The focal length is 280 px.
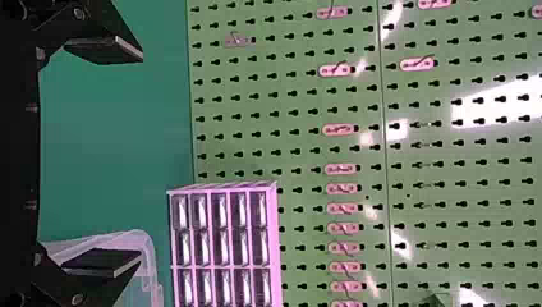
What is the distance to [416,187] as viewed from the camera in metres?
0.690

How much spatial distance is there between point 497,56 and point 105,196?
35.04 inches

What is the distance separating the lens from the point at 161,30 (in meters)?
0.603

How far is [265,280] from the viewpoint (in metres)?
0.563

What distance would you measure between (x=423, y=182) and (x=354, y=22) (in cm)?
43.6

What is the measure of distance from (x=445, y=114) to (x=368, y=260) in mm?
409

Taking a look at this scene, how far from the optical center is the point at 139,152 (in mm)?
504

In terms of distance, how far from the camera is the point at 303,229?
2.391ft

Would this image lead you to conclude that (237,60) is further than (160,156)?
Yes

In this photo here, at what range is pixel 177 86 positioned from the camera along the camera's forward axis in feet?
2.194

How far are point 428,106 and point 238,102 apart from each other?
1.570ft

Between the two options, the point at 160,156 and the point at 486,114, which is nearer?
the point at 160,156

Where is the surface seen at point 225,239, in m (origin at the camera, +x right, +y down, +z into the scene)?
(-0.093, 0.176, 0.574)

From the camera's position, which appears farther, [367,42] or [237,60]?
[237,60]

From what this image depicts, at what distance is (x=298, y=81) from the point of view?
71.1 centimetres

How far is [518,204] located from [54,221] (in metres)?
0.916

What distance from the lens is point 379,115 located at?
690 millimetres

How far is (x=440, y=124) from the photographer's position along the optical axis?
68.4cm

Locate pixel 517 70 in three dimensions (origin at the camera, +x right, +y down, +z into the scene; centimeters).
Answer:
(58.9, -20.2, 65.3)

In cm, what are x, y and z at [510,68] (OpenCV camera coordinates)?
(57.6, -20.8, 65.5)

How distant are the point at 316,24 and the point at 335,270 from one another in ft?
2.071
